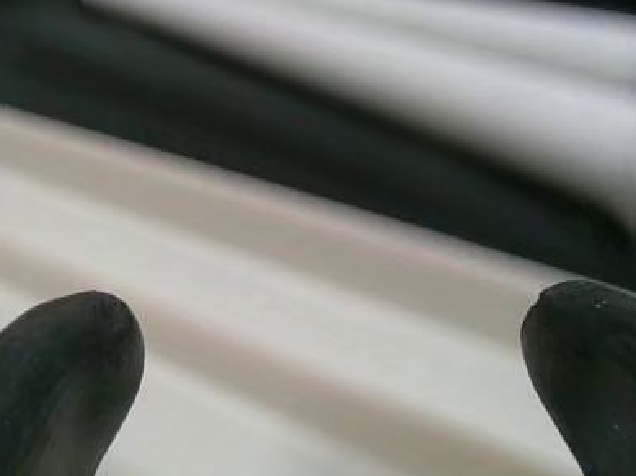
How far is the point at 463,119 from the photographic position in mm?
252

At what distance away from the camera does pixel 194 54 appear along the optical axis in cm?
32.6

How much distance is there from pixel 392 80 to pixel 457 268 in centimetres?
10.5

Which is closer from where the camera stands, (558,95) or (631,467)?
(631,467)

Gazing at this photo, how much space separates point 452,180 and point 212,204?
0.084 meters

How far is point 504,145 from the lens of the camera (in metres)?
0.242

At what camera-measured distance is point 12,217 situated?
0.767 feet

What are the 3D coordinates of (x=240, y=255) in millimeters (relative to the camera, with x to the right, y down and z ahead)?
(-24, 6, 207)

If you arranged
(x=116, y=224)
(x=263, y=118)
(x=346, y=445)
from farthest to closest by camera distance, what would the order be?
(x=263, y=118) > (x=116, y=224) > (x=346, y=445)

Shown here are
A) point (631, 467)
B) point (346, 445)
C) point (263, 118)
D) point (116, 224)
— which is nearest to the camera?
point (631, 467)

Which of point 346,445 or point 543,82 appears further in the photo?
point 543,82

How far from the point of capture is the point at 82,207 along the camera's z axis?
0.760 ft

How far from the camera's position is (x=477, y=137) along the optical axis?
24.8 centimetres

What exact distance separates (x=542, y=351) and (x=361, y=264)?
103 millimetres

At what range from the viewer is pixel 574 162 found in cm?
22.7

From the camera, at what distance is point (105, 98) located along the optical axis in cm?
30.3

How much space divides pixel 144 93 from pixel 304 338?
0.169 m

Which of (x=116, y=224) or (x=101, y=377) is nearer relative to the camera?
(x=101, y=377)

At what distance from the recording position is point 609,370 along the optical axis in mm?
80

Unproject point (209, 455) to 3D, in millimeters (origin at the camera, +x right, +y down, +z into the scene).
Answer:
(-28, 56, 166)

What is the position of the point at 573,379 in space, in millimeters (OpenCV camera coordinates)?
(34, 19, 89)

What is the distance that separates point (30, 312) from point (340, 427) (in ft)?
0.338

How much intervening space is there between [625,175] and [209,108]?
0.541 feet
